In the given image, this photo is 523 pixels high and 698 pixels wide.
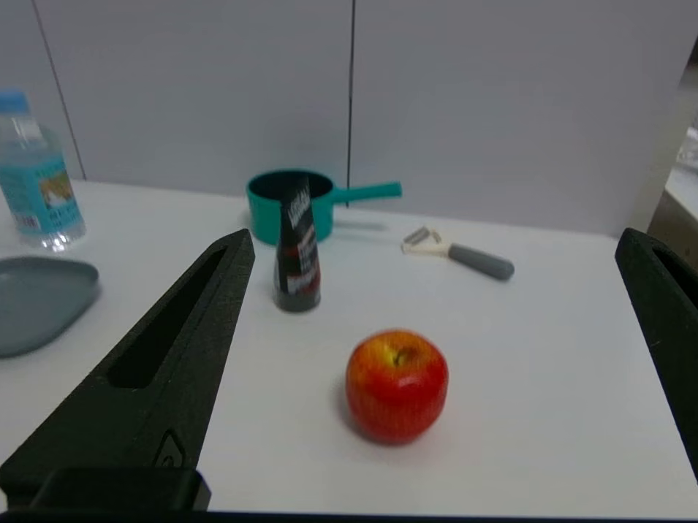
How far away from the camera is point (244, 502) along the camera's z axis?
321 millimetres

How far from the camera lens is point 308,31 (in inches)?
22.86

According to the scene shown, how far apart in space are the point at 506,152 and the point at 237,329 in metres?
0.405

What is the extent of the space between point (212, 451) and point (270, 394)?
2.55 inches

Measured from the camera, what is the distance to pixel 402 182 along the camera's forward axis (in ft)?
2.190

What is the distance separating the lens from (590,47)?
0.522m

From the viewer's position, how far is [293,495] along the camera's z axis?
0.325m

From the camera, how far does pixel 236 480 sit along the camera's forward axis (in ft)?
1.098

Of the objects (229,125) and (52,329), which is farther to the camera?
(229,125)

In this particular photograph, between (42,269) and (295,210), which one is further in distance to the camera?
(42,269)

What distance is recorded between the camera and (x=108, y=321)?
0.479 m

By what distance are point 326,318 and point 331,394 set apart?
0.334ft

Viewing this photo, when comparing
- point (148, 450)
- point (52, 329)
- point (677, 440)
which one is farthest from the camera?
point (52, 329)

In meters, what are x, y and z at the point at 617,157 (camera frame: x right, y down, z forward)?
(0.349, -0.136, 0.585)

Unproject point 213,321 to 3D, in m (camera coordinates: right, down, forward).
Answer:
(-0.026, 0.012, 0.094)

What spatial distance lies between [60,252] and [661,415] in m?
0.653

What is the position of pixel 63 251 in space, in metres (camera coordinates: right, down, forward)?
(-0.333, -0.011, 0.586)

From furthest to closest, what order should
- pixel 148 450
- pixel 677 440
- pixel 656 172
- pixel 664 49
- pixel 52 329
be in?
pixel 656 172
pixel 664 49
pixel 52 329
pixel 677 440
pixel 148 450

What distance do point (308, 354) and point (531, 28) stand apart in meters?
0.439

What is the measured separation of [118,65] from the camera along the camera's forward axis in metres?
0.655

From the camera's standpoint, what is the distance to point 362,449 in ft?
1.165

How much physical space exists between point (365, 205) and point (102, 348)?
15.35 inches

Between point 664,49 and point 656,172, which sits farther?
point 656,172
